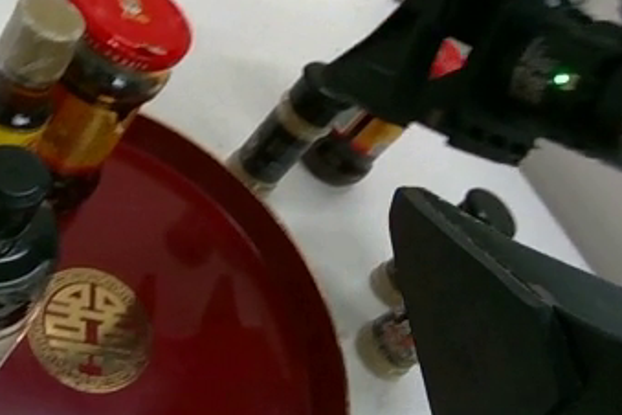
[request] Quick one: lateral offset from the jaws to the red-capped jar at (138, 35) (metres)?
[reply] left 0.029
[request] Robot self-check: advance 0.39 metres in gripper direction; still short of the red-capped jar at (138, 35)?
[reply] No
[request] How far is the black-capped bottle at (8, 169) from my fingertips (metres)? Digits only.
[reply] 0.103
